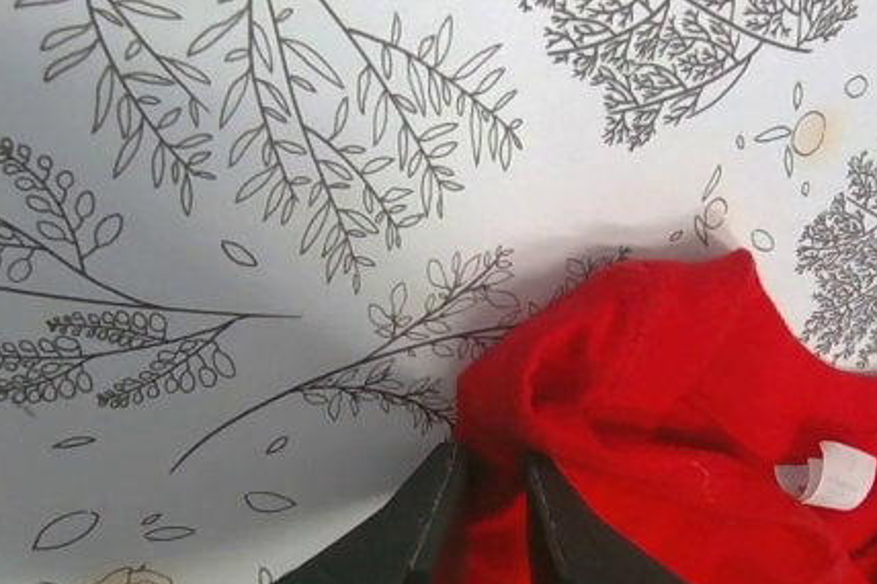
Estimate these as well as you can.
Question: Which is nearer the gripper, the white neck label or the red cloth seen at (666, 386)? Answer in a sentence.
Answer: The red cloth is nearest.

